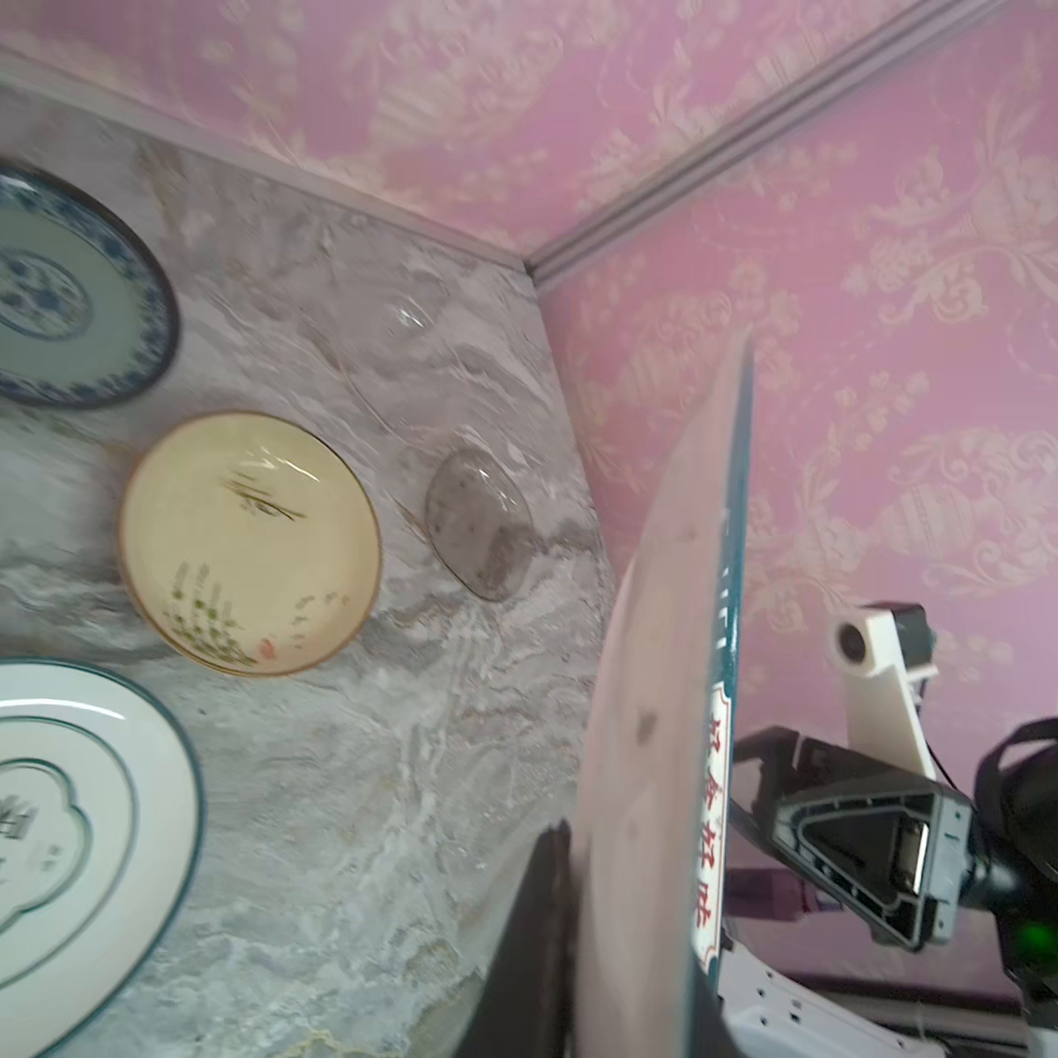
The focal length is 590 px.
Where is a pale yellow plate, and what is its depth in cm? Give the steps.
Pixel: (249, 538)
Edge pixels: (250, 413), (250, 674)
Span in the image = 674 - 413 = 261 px
Actual span: about 17.4 cm
Distance = focal length * actual span / span in the image = 590 * 17.4 / 261 = 39.3 cm
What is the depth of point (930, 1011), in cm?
71.2
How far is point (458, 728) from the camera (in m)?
0.545
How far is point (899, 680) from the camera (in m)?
0.310
